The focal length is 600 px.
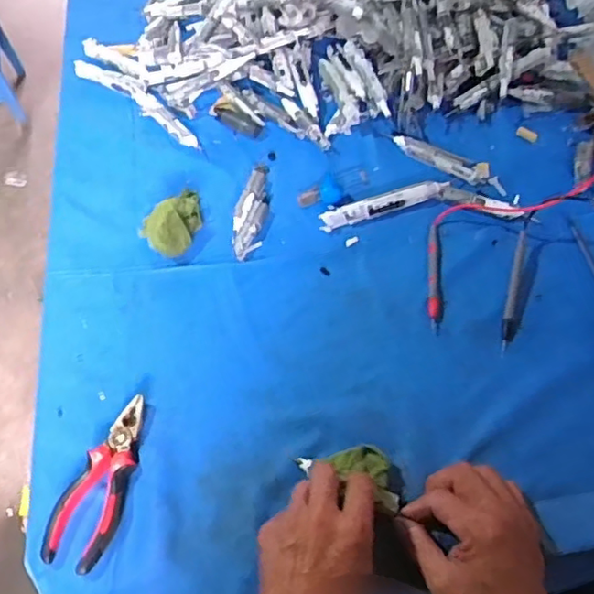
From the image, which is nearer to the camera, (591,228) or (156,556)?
(156,556)

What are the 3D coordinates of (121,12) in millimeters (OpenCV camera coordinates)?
(-289, -467, 984)

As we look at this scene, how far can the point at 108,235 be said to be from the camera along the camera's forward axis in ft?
2.302

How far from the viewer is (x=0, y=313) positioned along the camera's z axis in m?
1.374

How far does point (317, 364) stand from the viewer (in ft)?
1.950

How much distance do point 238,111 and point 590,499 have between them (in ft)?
2.011

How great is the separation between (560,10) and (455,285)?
46.2 centimetres

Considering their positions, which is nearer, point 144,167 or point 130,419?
point 130,419

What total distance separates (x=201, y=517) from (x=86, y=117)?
588 millimetres

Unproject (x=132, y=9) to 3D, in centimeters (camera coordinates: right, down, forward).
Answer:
(-27.2, -47.4, 98.9)

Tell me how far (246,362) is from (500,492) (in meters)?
0.259

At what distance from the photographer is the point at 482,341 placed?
1.957ft

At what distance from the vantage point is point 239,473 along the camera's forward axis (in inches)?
20.85

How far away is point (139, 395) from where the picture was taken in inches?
22.26

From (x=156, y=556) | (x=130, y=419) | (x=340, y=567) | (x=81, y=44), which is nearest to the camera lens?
(x=340, y=567)

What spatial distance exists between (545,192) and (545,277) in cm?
13.2

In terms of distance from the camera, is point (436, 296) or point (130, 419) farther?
point (436, 296)

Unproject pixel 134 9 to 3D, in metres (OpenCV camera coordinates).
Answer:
(-0.269, -0.472, 0.986)

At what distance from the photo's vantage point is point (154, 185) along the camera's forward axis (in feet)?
2.458

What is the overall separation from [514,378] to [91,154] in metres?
0.590

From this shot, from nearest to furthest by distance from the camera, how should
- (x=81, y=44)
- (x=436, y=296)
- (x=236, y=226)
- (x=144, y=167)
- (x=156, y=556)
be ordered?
(x=156, y=556), (x=436, y=296), (x=236, y=226), (x=144, y=167), (x=81, y=44)

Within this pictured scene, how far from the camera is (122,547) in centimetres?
49.6

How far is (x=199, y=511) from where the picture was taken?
516mm
